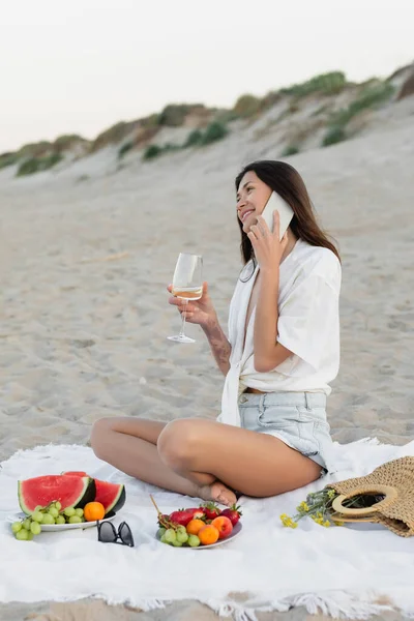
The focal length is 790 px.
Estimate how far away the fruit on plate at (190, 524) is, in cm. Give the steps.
Endpoints: (157, 519), (240, 530)
Real size ≈ 33.1 cm
Apparent size = √((240 − 157)² + (530 − 519)²) = 84 px
Depth = focal length × real size ÷ apparent size = 790 × 33.1 ÷ 84 = 311.3 cm
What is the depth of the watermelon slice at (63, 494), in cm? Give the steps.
Endpoints: (18, 497), (95, 486)
Real size ≈ 34.0 cm
Apparent size = √((95 − 18)² + (497 − 486)²) = 78 px
Depth = focal length × real size ÷ apparent size = 790 × 34.0 ÷ 78 = 344.4 cm
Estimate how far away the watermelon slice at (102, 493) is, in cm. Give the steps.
Endpoints: (68, 471), (114, 514)
Real size ≈ 28.0 cm
Apparent size = √((114 − 68)² + (514 − 471)²) = 63 px
Depth = focal length × real size ÷ apparent size = 790 × 28.0 ÷ 63 = 351.1 cm
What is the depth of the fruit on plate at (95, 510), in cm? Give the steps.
Endpoints: (83, 511), (105, 511)
Real size ≈ 9.1 cm
Apparent size = 105 − 83 = 22 px
Depth = focal length × real size ÷ apparent size = 790 × 9.1 ÷ 22 = 326.8 cm
